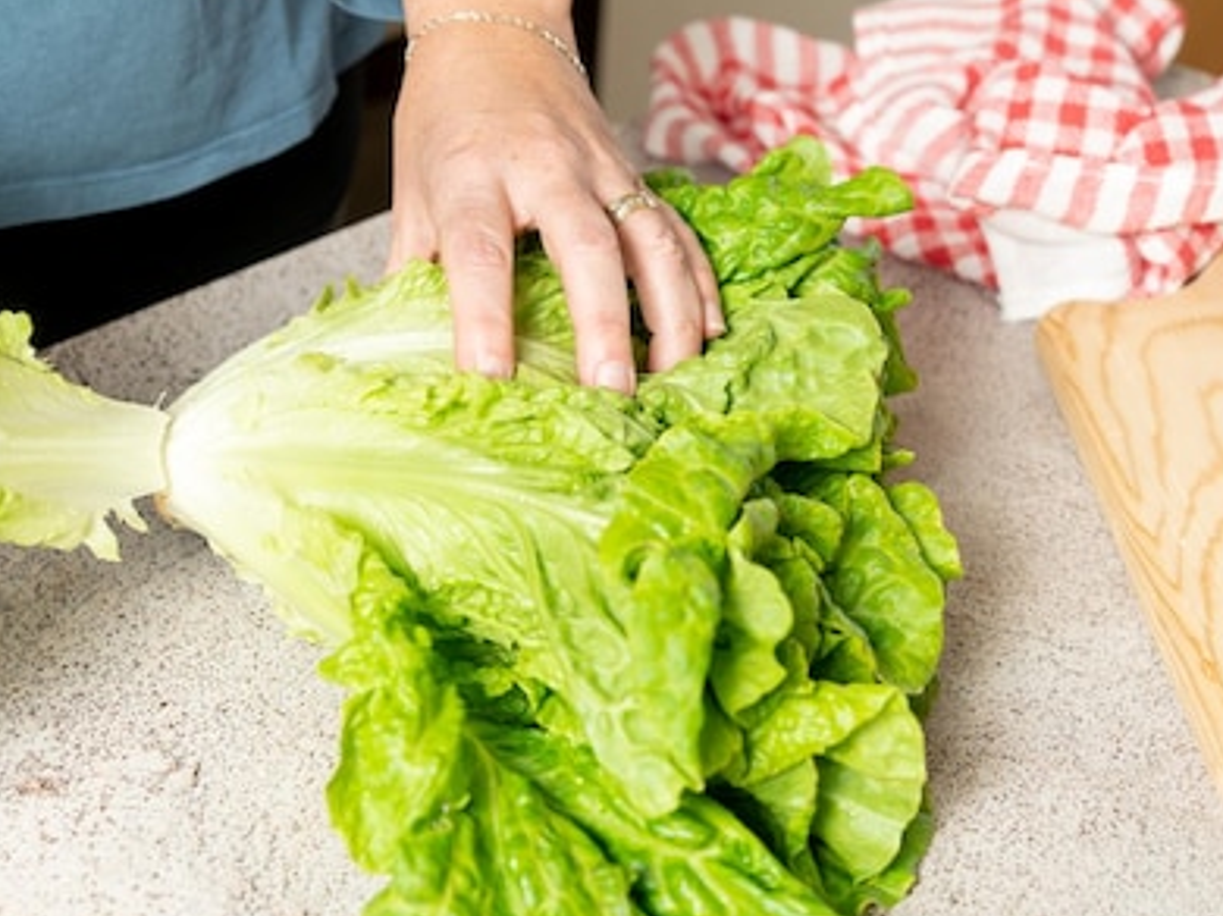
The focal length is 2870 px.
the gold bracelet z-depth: 111 centimeters
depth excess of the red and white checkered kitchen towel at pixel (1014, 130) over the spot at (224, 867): 29 centimeters
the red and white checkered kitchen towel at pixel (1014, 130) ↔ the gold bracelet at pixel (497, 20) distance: 27 centimeters
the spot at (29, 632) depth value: 104 centimeters
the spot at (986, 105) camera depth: 126 centimeters
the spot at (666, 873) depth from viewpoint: 91 centimeters
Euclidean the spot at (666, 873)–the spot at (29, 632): 26 centimeters
